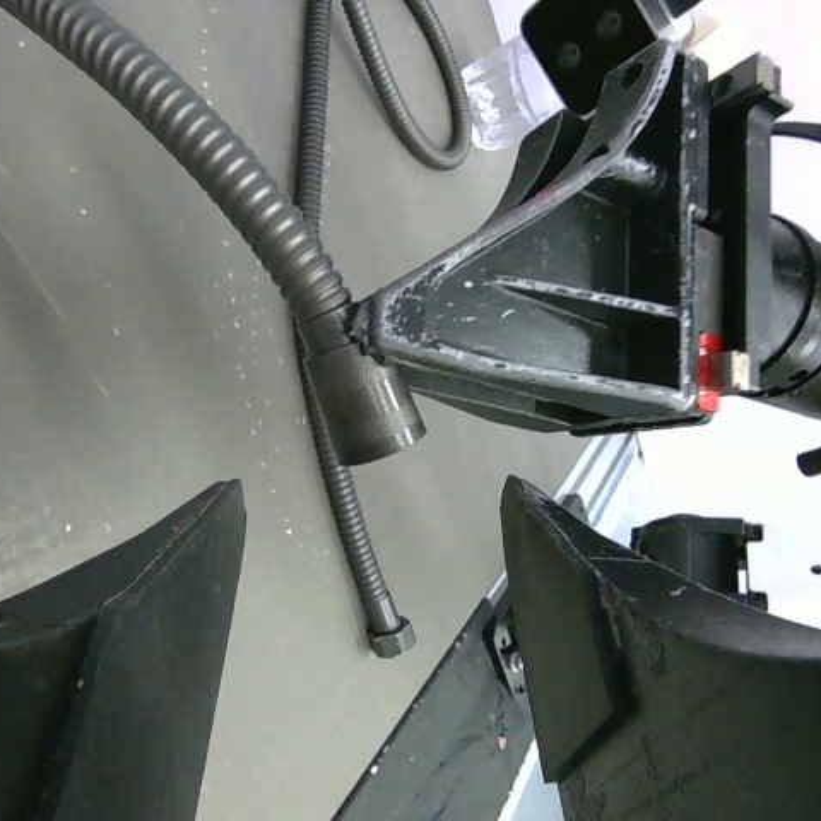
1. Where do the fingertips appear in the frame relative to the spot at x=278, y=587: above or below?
above
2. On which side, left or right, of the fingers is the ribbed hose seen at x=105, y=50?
left
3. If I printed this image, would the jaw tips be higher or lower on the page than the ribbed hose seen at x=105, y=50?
lower
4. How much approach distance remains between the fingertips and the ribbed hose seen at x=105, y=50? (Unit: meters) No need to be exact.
0.06
